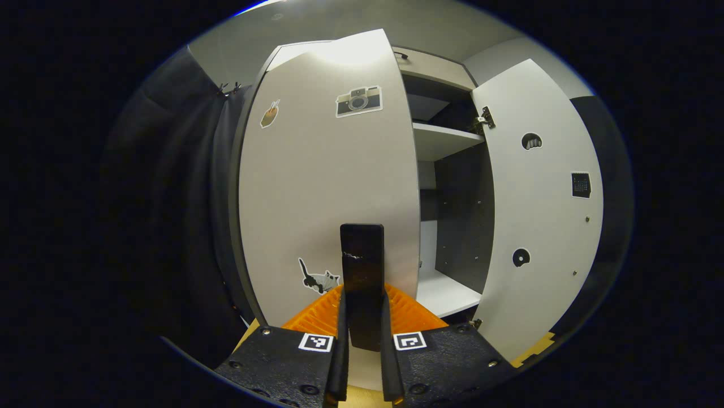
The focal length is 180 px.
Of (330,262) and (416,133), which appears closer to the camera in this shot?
(330,262)

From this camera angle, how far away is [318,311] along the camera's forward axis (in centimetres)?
9.8

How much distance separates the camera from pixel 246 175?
0.705ft

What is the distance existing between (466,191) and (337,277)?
413 millimetres

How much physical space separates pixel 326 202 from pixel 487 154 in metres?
0.37

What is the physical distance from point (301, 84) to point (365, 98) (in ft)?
0.37

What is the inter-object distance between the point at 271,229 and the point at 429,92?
49.4 cm

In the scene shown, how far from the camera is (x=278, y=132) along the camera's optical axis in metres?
0.20

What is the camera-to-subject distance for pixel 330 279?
181 mm

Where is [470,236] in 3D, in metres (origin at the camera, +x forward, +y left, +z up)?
(0.415, -0.291, -0.090)

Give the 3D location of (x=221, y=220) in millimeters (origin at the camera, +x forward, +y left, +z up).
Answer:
(589, 583, -68)

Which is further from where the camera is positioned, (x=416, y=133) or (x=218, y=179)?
(x=218, y=179)

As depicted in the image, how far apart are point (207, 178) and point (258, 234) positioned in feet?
2.10

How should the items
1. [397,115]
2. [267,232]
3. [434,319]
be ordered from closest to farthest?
[434,319]
[397,115]
[267,232]

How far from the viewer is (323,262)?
0.603 ft

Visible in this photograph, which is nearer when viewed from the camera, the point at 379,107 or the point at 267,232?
the point at 379,107

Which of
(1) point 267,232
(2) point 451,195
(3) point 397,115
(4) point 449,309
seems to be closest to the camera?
(3) point 397,115

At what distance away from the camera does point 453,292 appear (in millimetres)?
402

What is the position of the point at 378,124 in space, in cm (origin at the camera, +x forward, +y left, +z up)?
(16.7, -1.7, 9.4)

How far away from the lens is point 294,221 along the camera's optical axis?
19.4 centimetres

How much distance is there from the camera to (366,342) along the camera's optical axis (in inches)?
4.97

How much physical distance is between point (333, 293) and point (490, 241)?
0.38 metres

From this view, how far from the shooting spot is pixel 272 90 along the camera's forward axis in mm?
212
